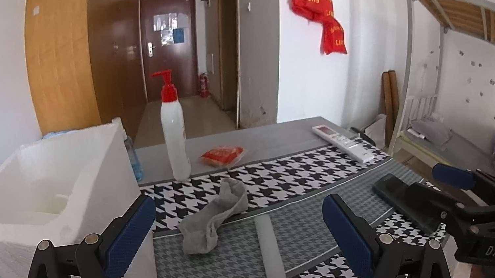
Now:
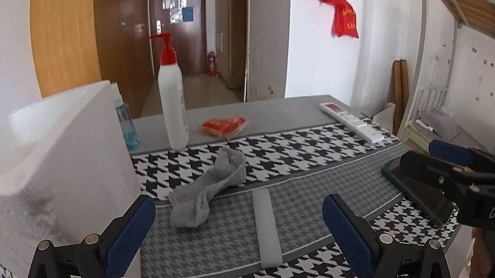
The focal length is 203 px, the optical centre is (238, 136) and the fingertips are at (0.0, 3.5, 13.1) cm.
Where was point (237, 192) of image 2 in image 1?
[240, 219]
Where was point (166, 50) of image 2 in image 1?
[168, 88]
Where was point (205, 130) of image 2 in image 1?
[206, 161]
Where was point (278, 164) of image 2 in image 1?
[276, 191]
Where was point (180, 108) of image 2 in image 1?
[182, 142]
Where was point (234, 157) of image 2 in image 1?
[236, 187]
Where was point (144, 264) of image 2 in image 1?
out of view
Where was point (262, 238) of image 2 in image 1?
[267, 259]
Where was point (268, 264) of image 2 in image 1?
out of view
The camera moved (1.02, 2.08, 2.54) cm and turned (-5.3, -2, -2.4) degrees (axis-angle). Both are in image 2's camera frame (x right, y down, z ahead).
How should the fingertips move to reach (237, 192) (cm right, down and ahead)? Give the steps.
Same point in image 1: (240, 219)
Lens distortion: small
With the camera's turn undone = (240, 219) rotated by (5.3, 2, 2.4) degrees = (244, 198)
Parallax in x = 244 - 237 = 7 px, too small to triangulate
Estimated depth ≈ 26.4 cm
Right of the camera ≈ -0.1 cm
Down from the camera ≈ 7.5 cm
From the fingertips = (right, down, depth) - fingertips = (-0.1, 7.5, 26.4) - (0.0, 3.5, 13.1) = (-0.1, 4.0, 13.3) cm
Is that point where the fingertips would close? no
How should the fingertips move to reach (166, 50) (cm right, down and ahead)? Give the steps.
Same point in image 1: (168, 88)
Lens distortion: too large to triangulate
Estimated depth ≈ 27.8 cm
Right of the camera ≈ -11.0 cm
Down from the camera ≈ -13.2 cm
From the fingertips = (right, down, depth) - fingertips = (-11.0, -13.2, 27.8) - (0.0, 3.5, 13.1) = (-11.0, -16.7, 14.7) cm
Is that point where the fingertips would close? no
